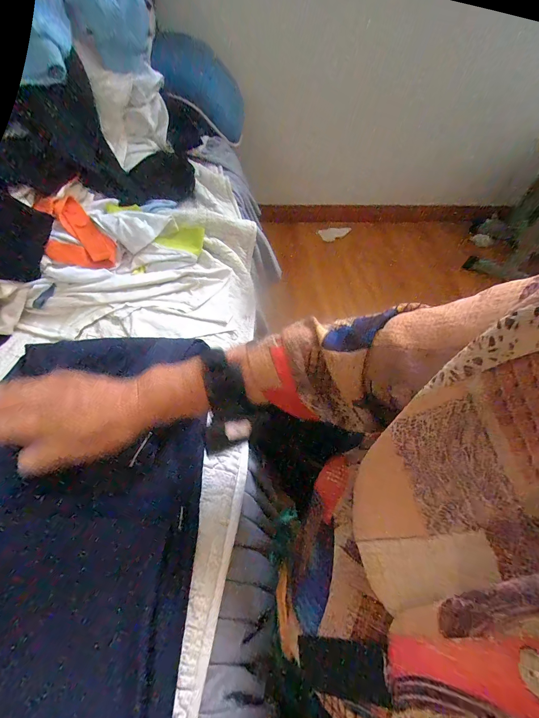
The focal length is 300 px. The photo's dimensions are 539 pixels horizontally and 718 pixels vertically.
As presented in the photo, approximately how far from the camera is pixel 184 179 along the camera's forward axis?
2.278 feet

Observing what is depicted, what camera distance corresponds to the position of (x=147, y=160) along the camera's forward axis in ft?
2.204

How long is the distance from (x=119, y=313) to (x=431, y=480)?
48.1 cm

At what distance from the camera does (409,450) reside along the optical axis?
0.665ft

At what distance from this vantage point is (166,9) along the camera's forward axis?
0.734 meters

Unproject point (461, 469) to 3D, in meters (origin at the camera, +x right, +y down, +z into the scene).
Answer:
(0.118, 0.068, 0.183)

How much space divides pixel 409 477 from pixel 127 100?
0.859 m

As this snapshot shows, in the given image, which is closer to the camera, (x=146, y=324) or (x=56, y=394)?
(x=56, y=394)

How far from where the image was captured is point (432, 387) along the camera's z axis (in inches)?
7.54

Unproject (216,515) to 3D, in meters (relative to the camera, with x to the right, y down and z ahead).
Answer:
(-0.062, 0.182, 0.345)

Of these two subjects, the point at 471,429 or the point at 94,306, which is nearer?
the point at 471,429

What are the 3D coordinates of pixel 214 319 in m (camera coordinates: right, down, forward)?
(-0.092, -0.067, 0.500)

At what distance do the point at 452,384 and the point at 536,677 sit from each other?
0.436 feet

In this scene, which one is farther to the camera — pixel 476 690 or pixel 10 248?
pixel 10 248

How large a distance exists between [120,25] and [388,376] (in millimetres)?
816

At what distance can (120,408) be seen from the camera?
271mm

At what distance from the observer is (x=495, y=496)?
0.169 metres

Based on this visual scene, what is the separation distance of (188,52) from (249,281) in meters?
0.694

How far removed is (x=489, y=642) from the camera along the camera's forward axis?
141 millimetres

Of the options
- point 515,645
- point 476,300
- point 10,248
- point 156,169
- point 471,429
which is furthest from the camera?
point 156,169

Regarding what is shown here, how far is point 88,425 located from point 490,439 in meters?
0.302

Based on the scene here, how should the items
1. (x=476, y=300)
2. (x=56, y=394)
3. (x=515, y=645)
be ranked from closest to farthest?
(x=515, y=645) < (x=476, y=300) < (x=56, y=394)

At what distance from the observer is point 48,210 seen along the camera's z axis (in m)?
0.504
